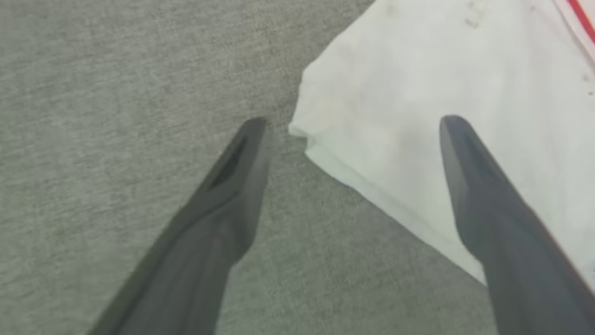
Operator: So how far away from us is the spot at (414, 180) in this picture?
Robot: 5.5 inches
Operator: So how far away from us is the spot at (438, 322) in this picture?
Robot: 5.6 inches
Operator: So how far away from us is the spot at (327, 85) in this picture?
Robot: 5.6 inches
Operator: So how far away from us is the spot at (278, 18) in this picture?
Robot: 5.7 inches
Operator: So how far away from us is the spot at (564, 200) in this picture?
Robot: 5.2 inches
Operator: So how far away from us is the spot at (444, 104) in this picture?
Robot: 5.5 inches
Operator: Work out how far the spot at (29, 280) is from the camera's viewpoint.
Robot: 5.7 inches
